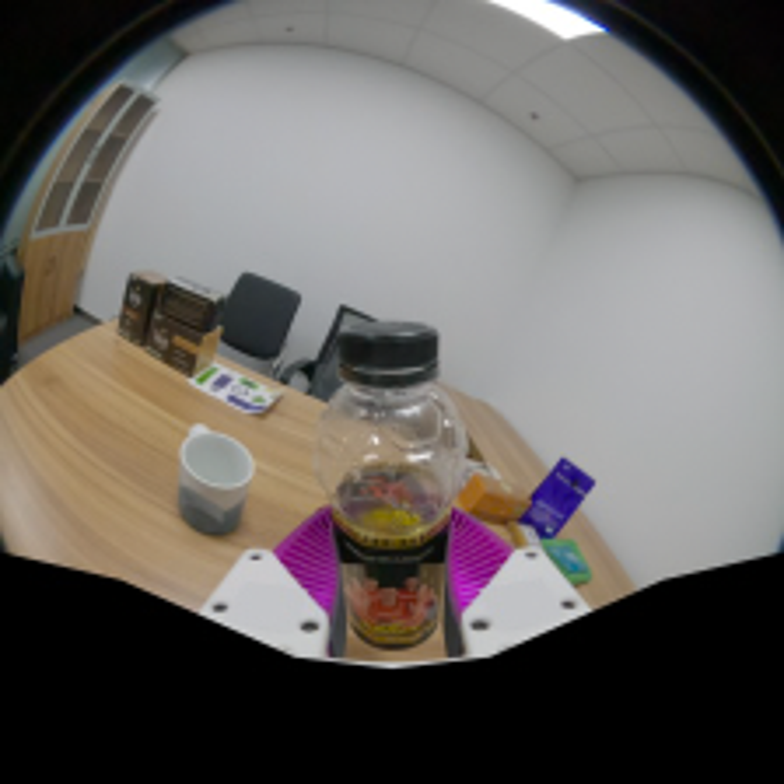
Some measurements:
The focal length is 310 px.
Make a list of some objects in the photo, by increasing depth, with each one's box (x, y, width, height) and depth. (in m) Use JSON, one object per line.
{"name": "white and gray mug", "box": [178, 424, 78, 112], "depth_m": 0.332}
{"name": "black and brown box", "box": [158, 276, 66, 56], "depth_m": 0.474}
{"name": "black and brown box", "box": [147, 308, 77, 70], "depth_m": 0.510}
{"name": "green package", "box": [542, 539, 50, 45], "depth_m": 0.546}
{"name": "white green packet", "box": [189, 364, 95, 49], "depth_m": 0.583}
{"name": "orange package", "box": [458, 472, 74, 50], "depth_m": 0.585}
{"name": "purple package", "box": [518, 458, 77, 81], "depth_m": 0.637}
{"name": "black office chair", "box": [280, 304, 98, 98], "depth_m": 1.298}
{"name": "black office chair", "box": [220, 273, 81, 101], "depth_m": 1.409}

